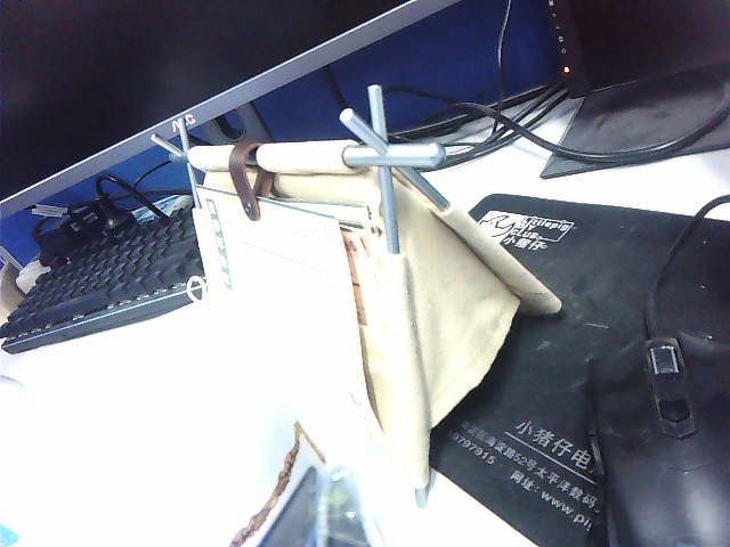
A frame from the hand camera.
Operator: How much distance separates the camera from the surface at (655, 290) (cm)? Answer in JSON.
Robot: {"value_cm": 27.6}
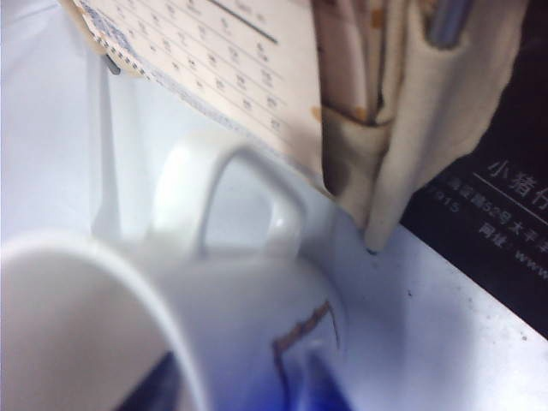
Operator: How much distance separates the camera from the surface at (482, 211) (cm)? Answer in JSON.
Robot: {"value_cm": 15.7}
